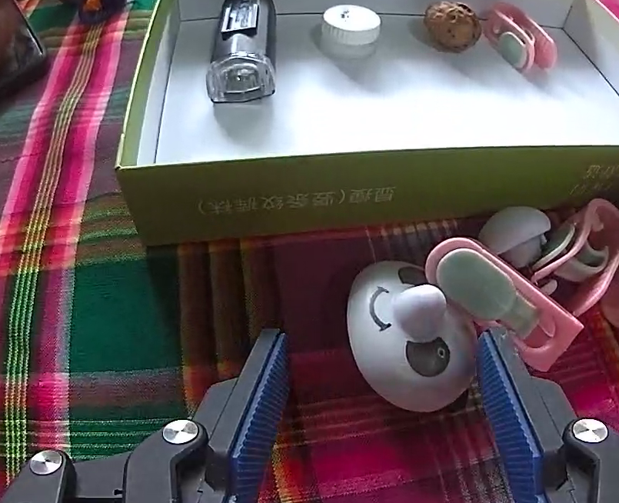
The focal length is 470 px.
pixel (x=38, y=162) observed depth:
171 millimetres
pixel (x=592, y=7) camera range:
217 millimetres
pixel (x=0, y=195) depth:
162 millimetres
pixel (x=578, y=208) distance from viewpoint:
159 millimetres
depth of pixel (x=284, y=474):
115 millimetres
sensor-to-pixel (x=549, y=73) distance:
218 millimetres
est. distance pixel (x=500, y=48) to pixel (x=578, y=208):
112 millimetres
